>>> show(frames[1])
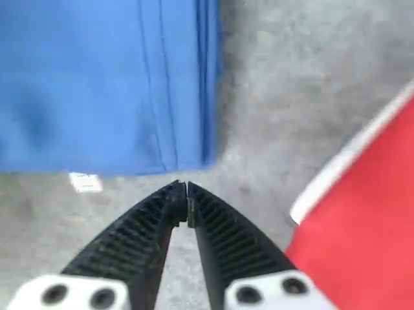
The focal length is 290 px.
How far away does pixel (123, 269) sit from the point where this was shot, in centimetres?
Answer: 8.3
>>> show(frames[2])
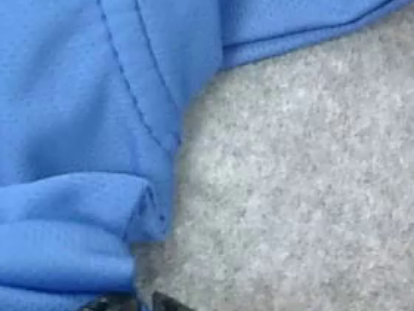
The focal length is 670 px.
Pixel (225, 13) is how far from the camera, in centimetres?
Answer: 14.0
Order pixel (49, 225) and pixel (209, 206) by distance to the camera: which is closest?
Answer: pixel (49, 225)
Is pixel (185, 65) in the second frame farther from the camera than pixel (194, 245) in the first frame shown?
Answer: no
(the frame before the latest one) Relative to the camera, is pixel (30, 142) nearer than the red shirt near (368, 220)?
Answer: no
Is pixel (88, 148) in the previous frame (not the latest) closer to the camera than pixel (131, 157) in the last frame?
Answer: no
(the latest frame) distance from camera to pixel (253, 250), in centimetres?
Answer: 13.9
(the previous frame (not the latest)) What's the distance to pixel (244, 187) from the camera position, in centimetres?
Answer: 16.3
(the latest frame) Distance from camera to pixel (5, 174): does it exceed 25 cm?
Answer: no
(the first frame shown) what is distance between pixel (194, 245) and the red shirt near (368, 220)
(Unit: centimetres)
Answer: 10.4
